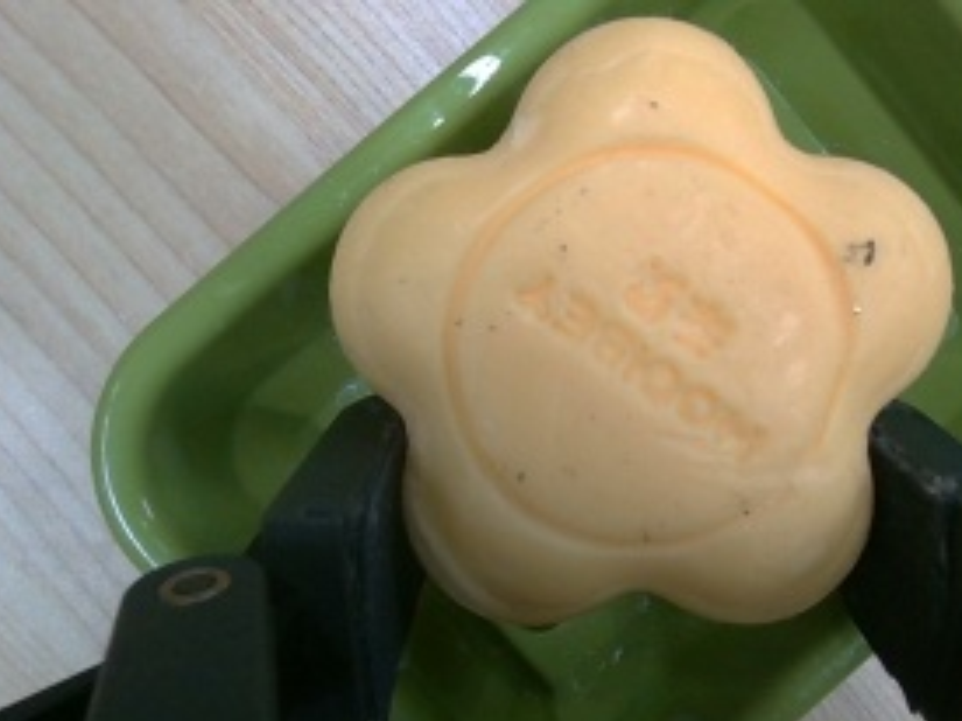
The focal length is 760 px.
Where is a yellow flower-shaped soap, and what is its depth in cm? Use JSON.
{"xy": [645, 288], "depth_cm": 6.6}
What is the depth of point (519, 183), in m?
0.068
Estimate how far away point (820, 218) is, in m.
0.069
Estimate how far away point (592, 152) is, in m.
0.067
